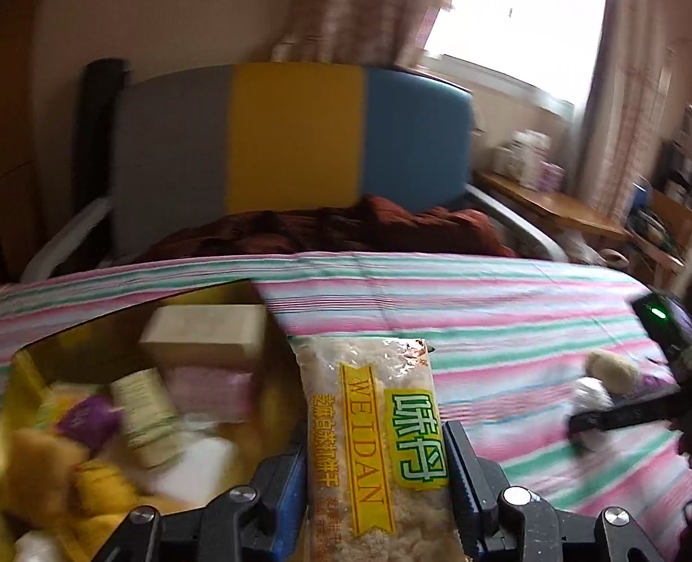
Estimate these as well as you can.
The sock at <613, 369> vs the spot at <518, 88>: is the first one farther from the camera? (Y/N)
N
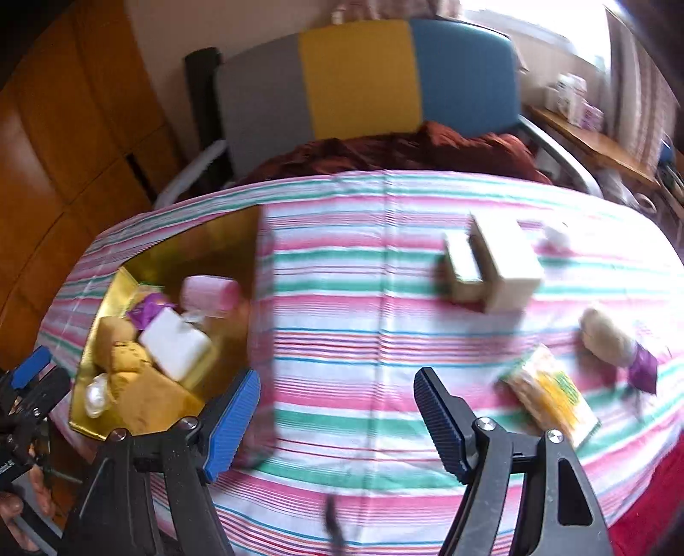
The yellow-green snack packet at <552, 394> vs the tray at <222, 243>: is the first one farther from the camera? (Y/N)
N
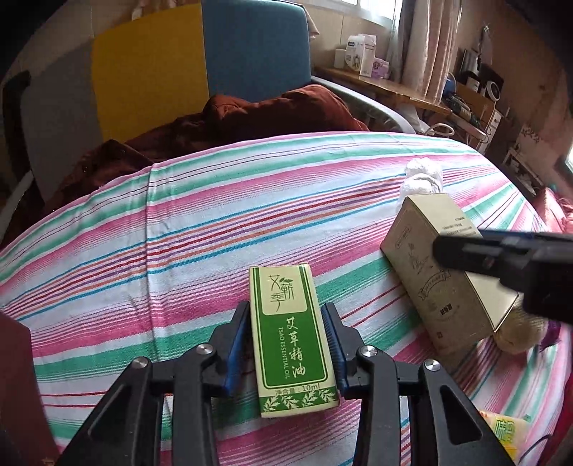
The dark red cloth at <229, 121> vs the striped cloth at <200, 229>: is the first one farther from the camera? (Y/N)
Y
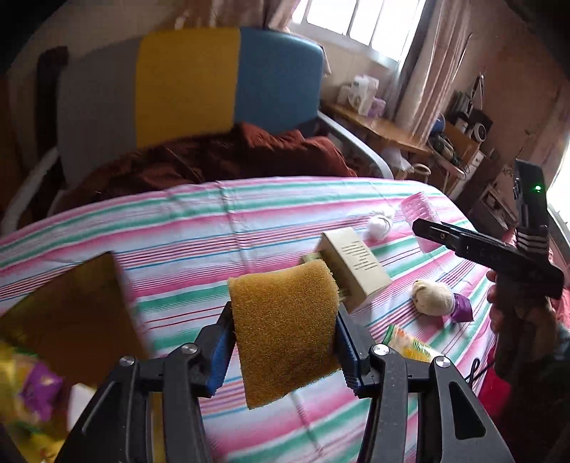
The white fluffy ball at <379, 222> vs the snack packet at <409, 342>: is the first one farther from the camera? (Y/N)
Y
